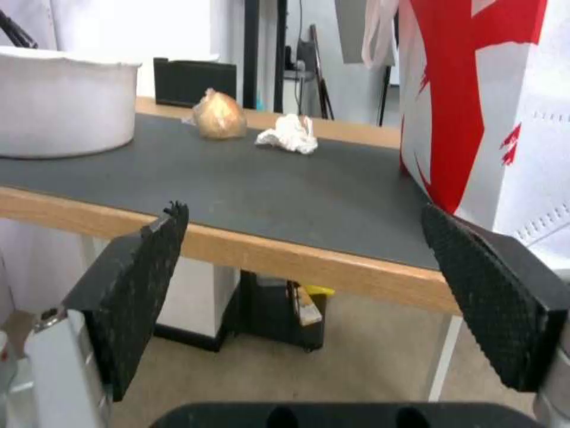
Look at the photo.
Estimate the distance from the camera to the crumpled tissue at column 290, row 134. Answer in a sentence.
In this image, the depth of the crumpled tissue at column 290, row 134 is roughly 49.8 cm.
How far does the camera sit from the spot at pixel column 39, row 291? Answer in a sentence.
The spot at pixel column 39, row 291 sits 126.6 cm from the camera.
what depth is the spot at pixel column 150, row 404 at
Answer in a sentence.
The image puts the spot at pixel column 150, row 404 at a depth of 105.7 cm.
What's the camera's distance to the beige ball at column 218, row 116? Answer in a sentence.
The image puts the beige ball at column 218, row 116 at a depth of 51.5 cm.
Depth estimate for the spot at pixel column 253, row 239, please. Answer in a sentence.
The image puts the spot at pixel column 253, row 239 at a depth of 24.8 cm.
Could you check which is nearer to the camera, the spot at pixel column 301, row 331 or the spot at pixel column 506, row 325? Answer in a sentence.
Of the spot at pixel column 301, row 331 and the spot at pixel column 506, row 325, the one in front from the camera's view is the spot at pixel column 506, row 325.
